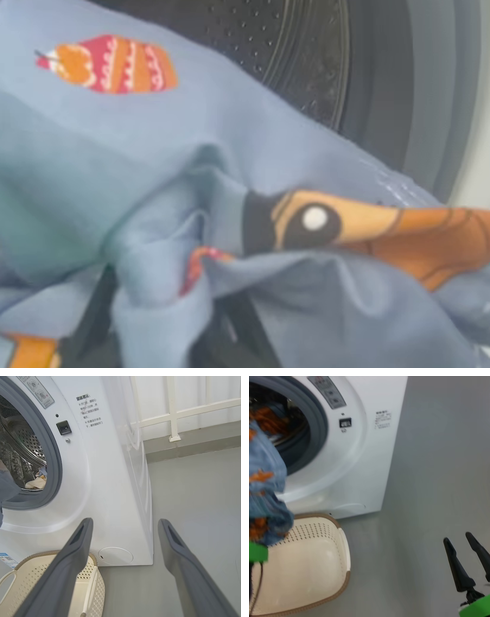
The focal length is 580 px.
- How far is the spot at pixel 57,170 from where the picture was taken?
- ~82mm
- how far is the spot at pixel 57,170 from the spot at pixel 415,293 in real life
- ~58mm
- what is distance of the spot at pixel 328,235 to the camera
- ~87mm
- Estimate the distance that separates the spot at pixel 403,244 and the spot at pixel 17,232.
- ~61mm
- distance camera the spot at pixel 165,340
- ~76mm
